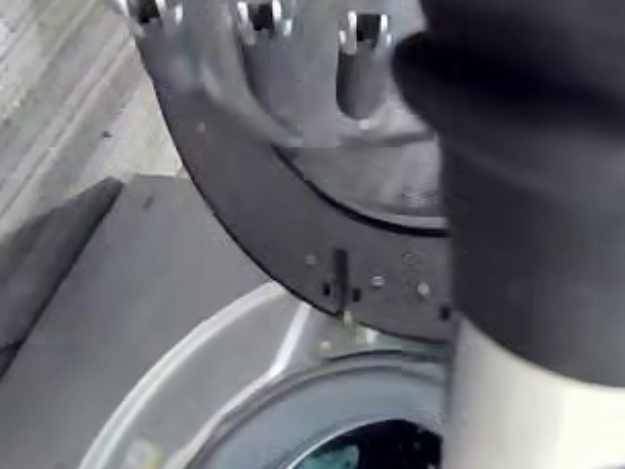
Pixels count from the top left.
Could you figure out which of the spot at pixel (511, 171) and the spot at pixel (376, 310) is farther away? The spot at pixel (376, 310) is further.
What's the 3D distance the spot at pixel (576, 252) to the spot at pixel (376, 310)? Close to 29.5 cm.
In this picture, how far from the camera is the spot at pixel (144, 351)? That's 51.8 cm.
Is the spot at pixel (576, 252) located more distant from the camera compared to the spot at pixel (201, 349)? no
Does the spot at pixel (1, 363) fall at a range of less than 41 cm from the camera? no
